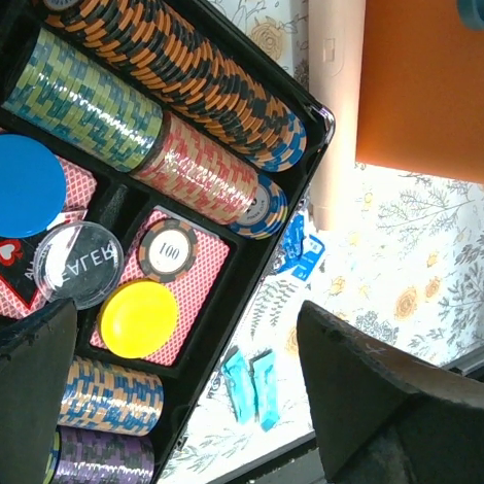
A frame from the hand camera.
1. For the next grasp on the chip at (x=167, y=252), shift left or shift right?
left
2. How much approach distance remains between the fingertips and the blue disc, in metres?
0.082 m
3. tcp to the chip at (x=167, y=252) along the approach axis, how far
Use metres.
0.089 m
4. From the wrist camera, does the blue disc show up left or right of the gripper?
left
